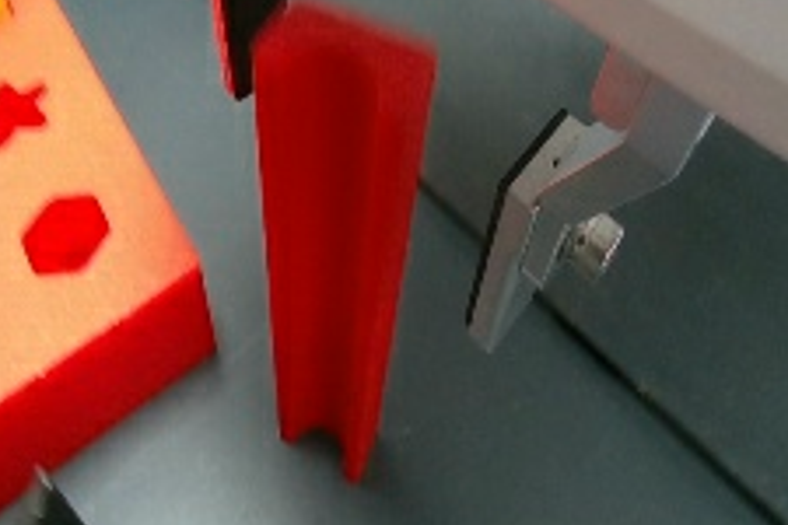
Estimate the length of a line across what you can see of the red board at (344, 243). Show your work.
Physical size ≈ 14.8 cm
Endpoints: (344, 15), (344, 470)
Size in the image = 470 - 15 = 455 px
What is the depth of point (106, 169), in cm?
24.6
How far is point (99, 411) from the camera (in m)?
0.231
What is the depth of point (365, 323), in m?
0.164
